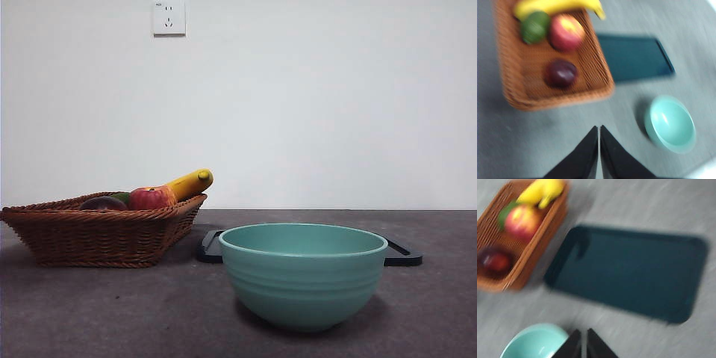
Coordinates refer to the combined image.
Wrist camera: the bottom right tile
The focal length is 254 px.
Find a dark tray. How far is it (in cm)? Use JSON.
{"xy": [629, 271], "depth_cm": 43.3}
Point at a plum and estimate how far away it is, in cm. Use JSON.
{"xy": [494, 260], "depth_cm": 50.0}
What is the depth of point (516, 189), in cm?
61.8
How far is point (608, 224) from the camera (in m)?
0.51
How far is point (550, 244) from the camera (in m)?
0.54
